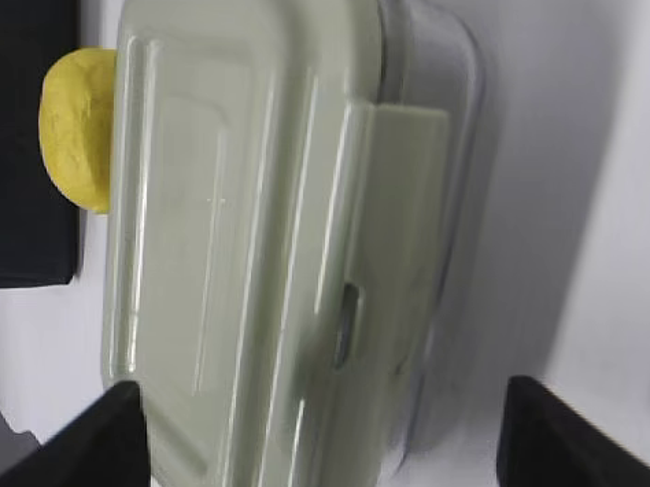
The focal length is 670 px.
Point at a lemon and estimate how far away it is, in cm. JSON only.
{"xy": [77, 106], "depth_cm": 26.5}
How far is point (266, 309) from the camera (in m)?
0.138
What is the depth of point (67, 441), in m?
0.096
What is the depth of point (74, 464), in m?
0.090
